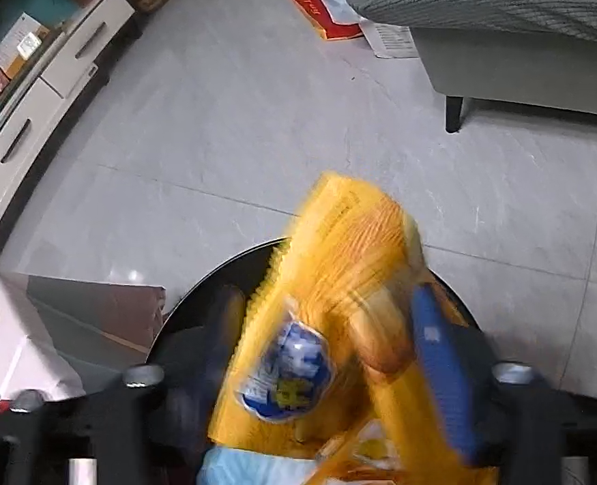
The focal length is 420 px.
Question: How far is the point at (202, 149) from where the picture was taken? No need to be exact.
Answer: About 1.11 m

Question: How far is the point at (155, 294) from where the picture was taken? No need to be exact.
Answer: About 0.81 m

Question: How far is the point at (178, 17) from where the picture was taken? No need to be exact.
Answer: About 1.80 m

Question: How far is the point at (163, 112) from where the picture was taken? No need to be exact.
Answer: About 1.35 m

